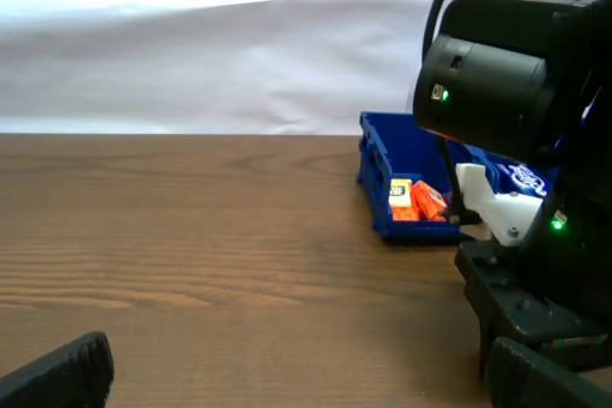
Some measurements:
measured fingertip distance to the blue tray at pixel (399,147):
0.428 m.
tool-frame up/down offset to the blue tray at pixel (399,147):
0.066 m down.
